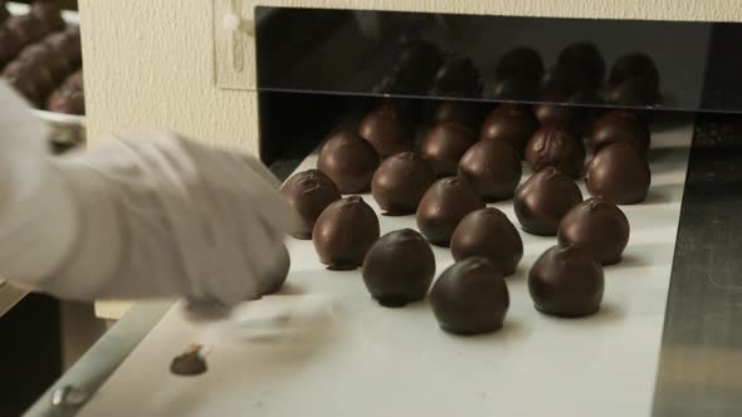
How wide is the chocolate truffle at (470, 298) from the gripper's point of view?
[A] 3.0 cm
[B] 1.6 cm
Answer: [A]
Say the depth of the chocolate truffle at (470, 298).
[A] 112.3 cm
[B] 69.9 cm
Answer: [B]
